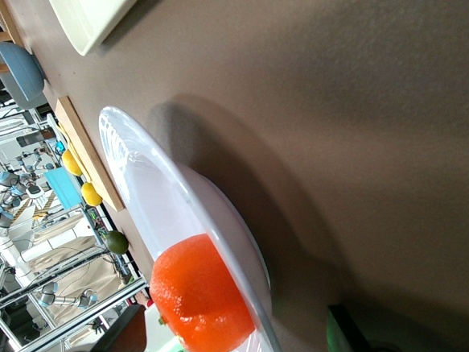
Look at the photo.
* **the plate at (174, 204) left-right relation to gripper:** left
* **finger alignment to the orange:** 2.3 centimetres left, 0.6 centimetres up
* **the plate at (174, 204) depth along approach from the fingertips:** 9.1 centimetres
